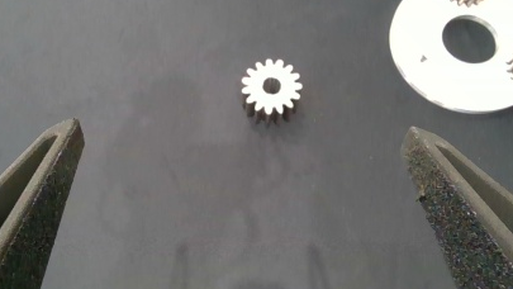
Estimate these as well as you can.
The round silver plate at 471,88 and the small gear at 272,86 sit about 177 millimeters from each other.
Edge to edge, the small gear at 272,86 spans 47 millimeters.
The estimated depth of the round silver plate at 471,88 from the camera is 362 millimeters.
